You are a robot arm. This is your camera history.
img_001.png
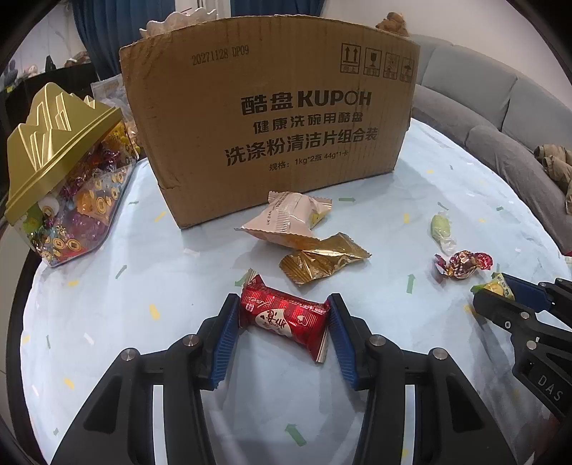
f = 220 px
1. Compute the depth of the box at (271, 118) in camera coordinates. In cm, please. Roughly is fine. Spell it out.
thirteen centimetres
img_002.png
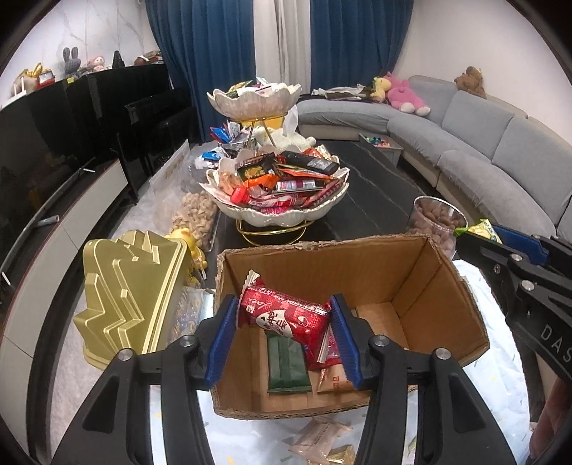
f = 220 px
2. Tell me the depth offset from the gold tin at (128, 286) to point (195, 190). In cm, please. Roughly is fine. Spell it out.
twenty-three centimetres
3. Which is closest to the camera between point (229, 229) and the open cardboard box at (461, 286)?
the open cardboard box at (461, 286)
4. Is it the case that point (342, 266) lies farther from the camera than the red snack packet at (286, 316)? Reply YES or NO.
YES
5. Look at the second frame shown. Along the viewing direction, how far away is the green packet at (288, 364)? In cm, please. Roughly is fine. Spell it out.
twenty-four centimetres
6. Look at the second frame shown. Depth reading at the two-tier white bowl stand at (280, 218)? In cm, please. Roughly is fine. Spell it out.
thirty-three centimetres
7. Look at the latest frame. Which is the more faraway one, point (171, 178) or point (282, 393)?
point (171, 178)
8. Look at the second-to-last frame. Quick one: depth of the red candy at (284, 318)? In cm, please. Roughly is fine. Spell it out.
ten centimetres
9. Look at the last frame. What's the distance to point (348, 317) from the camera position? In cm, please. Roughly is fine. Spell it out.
nine centimetres
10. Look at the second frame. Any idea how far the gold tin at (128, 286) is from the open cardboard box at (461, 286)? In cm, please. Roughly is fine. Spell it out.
thirty-four centimetres
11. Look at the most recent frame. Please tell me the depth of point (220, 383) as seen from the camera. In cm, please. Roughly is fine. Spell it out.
thirteen centimetres
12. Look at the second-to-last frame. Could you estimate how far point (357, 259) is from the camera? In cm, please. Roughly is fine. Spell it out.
fourteen centimetres
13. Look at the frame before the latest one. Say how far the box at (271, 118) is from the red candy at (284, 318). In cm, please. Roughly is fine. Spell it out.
twelve centimetres
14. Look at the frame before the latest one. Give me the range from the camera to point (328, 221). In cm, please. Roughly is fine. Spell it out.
seventeen centimetres
